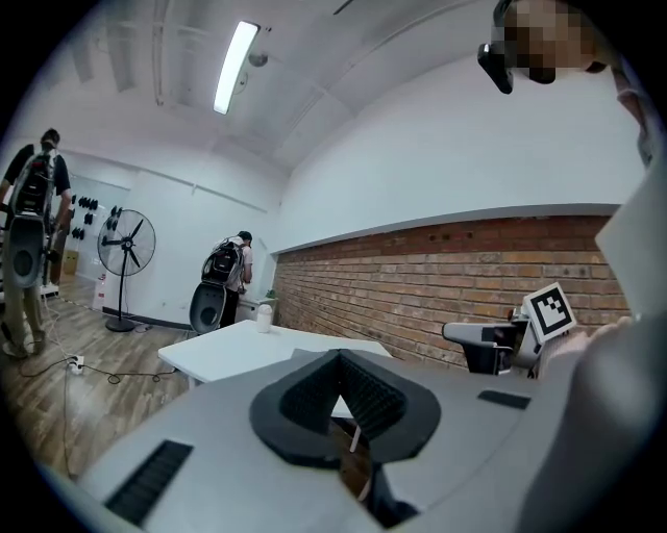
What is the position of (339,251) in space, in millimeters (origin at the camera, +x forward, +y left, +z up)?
(1362, -34, 140)

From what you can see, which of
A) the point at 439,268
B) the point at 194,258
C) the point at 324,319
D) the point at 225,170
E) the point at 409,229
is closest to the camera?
the point at 439,268

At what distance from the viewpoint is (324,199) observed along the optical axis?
58.61 inches

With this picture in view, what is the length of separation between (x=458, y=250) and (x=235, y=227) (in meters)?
2.78

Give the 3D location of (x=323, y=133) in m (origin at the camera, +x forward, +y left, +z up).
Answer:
(1.892, 0.172, 1.962)

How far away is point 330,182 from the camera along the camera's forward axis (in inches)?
58.39

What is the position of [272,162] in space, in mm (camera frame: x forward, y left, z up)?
(2600, 1215, 2028)

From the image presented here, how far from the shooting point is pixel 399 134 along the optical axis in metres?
0.90

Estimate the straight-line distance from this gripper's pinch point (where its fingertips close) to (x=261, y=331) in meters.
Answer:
0.74

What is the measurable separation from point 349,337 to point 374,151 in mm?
1441

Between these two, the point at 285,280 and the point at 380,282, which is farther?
the point at 285,280

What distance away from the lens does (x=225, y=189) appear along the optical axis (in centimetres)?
210.7

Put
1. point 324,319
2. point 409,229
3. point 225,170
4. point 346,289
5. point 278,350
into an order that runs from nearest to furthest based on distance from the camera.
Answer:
point 278,350 < point 409,229 < point 346,289 < point 324,319 < point 225,170

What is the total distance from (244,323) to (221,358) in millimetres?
415

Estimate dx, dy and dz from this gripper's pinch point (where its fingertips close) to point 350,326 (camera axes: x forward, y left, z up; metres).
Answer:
(0.954, -0.100, -0.363)

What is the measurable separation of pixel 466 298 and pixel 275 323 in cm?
217.1

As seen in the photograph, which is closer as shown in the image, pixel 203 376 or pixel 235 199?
pixel 203 376

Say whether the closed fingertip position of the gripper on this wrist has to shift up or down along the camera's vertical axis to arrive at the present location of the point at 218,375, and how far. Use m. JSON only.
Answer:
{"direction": "down", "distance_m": 0.224}

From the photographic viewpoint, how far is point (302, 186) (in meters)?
2.09

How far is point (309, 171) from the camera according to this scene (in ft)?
6.82

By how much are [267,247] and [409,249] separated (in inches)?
92.67

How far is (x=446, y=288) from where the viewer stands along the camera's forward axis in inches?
26.06

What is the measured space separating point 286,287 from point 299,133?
231.7cm

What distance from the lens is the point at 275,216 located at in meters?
2.69

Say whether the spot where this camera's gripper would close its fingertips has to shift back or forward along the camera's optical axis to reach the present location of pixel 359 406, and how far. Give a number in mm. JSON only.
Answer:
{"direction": "back", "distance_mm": 31}

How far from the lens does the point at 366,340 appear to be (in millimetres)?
868

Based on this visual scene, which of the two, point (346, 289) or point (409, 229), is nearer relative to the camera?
point (409, 229)
